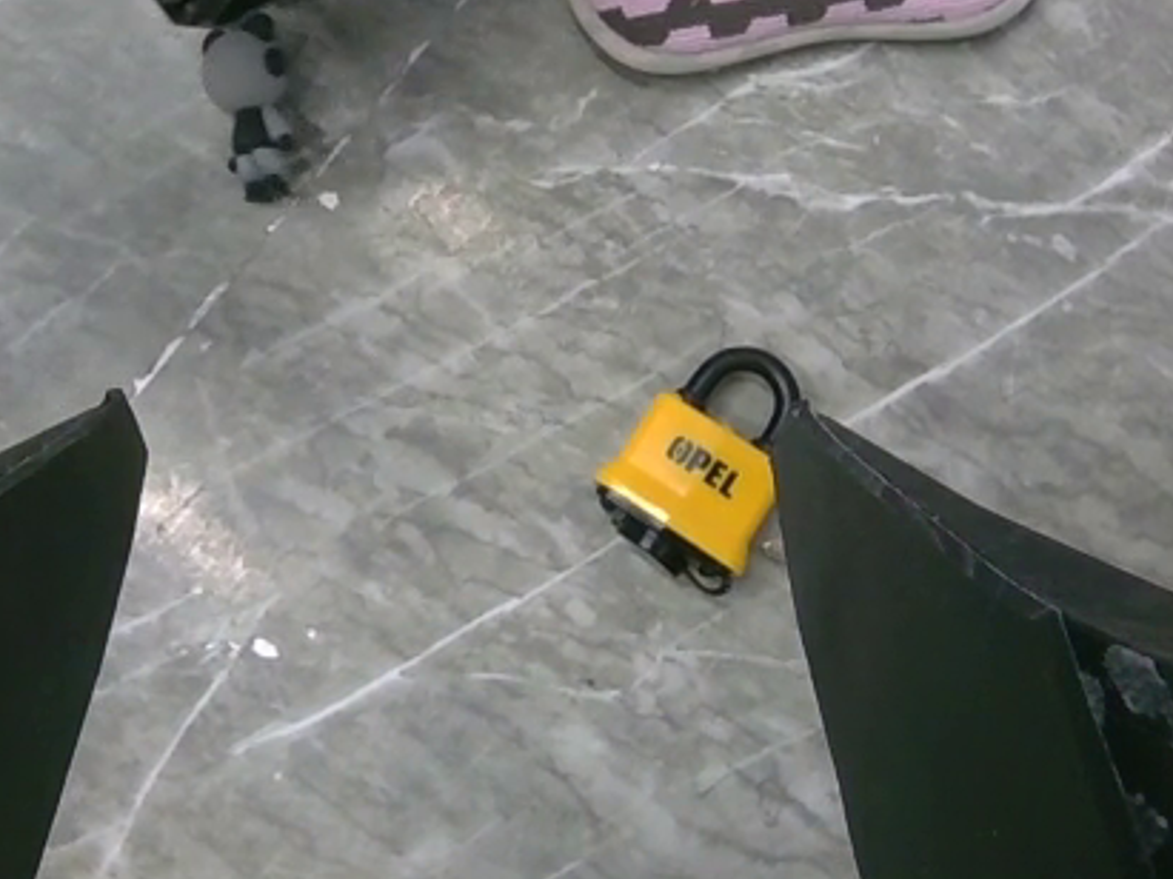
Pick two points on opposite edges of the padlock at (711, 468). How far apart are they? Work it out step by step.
True span ≈ 6.9 cm
Edge pixels: (648, 553), (788, 369)
Span in pixels = √((788 - 648)² + (553 - 369)²) = 231 px
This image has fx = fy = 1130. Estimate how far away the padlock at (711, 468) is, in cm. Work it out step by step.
Distance = focal length · true span / span in pixels = 1130 · 6.9 / 231 = 33.8 cm
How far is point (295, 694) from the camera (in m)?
0.35
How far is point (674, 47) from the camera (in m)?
0.35
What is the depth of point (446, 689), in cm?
34.2
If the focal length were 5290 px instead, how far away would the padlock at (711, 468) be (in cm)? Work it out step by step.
Distance = focal length · true span / span in pixels = 5290 · 6.9 / 231 = 158.0 cm
